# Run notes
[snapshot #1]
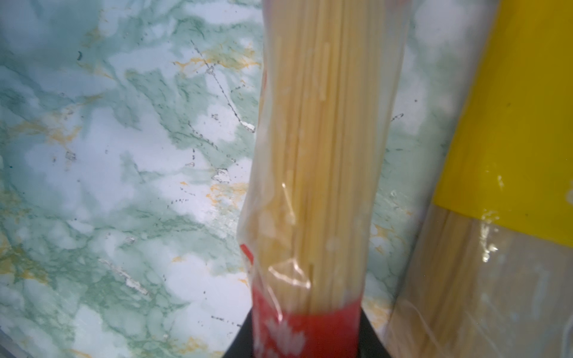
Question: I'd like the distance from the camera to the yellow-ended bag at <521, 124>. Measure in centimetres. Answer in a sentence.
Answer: The depth of the yellow-ended bag at <521, 124> is 8.4 cm.

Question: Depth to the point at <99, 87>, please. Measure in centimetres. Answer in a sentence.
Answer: The distance between the lens and the point at <99, 87> is 14.4 cm.

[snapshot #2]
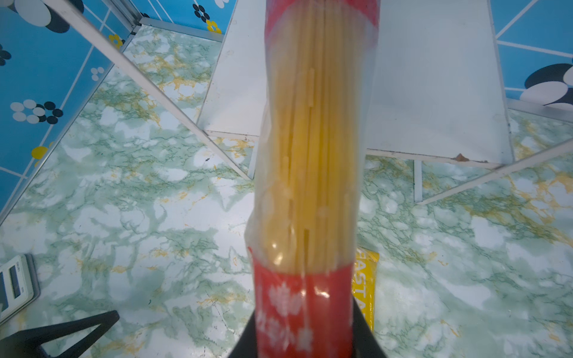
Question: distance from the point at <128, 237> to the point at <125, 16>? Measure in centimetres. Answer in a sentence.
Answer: The Euclidean distance from the point at <128, 237> to the point at <125, 16> measures 52.9 cm.

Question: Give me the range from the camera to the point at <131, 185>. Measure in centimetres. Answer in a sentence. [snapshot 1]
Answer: The point at <131, 185> appears at a camera distance of 14.4 cm.

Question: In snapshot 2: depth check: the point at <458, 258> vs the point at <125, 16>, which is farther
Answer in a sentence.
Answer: Between the point at <458, 258> and the point at <125, 16>, the object deeper in the scene is the point at <125, 16>.

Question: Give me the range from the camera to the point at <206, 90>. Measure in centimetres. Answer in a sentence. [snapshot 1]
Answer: The point at <206, 90> appears at a camera distance of 13.3 cm.

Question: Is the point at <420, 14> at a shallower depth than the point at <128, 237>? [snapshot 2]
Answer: yes

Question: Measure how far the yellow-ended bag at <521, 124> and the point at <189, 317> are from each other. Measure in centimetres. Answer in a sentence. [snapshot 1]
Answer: The distance separating the yellow-ended bag at <521, 124> and the point at <189, 317> is roughly 21.6 cm.

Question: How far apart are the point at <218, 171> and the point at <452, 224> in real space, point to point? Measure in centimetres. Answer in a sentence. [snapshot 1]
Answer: From the point at <218, 171> to the point at <452, 224> it is 13.6 cm.

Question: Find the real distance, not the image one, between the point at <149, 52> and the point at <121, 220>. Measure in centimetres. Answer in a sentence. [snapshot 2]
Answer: The real-world distance between the point at <149, 52> and the point at <121, 220> is approximately 36.3 cm.

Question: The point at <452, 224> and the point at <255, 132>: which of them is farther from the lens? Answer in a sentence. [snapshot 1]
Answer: Between the point at <452, 224> and the point at <255, 132>, the one lying at greater depth is the point at <255, 132>.

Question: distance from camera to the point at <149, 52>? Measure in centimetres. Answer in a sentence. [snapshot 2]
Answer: Along the camera's viewing axis, the point at <149, 52> is 46.4 cm out.

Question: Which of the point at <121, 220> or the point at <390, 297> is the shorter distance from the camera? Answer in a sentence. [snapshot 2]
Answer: In the depth comparison of the point at <121, 220> and the point at <390, 297>, the closer one is the point at <390, 297>.

